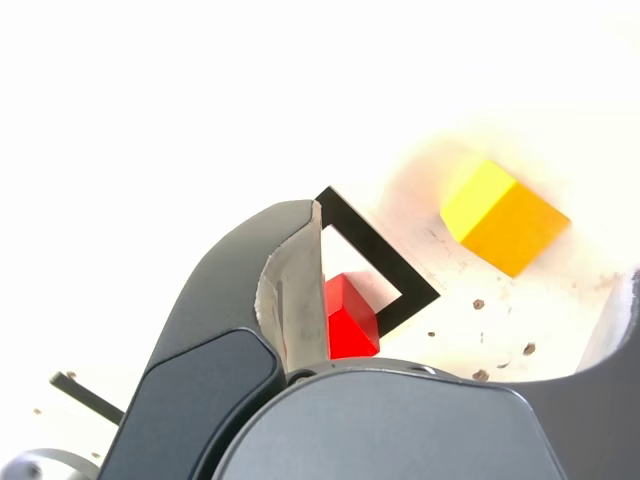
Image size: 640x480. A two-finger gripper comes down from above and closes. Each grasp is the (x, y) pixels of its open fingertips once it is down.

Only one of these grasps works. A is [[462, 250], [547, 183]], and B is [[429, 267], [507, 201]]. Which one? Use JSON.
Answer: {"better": "A", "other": "finger_hits_object"}

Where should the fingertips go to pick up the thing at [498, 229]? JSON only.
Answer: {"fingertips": [[451, 257], [549, 163]]}

